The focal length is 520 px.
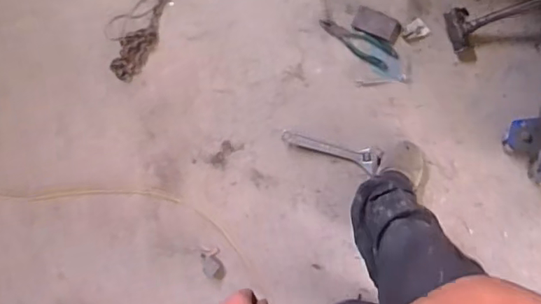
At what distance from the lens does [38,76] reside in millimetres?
1589

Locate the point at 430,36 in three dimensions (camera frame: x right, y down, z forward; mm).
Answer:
(417, -301, 1349)

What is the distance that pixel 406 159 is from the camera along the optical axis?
1.31 m

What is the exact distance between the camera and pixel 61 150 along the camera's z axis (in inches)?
62.41

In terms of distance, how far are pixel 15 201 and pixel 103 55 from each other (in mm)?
506

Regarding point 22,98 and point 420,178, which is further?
point 22,98

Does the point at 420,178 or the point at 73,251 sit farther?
the point at 73,251

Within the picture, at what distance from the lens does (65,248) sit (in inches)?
60.41

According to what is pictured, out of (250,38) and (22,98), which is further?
(22,98)

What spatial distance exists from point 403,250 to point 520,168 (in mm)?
529

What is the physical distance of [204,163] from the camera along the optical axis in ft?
4.81

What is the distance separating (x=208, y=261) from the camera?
1485 mm

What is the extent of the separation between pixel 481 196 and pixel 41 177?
4.120 feet

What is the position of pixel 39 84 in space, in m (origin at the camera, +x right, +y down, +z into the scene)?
(-0.691, -0.201, 1.592)

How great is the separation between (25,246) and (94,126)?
15.87 inches

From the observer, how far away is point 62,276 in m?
1.56

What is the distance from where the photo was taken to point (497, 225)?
1343 millimetres

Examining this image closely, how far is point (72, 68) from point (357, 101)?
0.85 metres

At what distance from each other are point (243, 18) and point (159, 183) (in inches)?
20.02

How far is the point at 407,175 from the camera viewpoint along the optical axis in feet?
4.31

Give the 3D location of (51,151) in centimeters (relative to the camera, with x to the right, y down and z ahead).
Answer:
(-65.7, -0.2, 159.3)
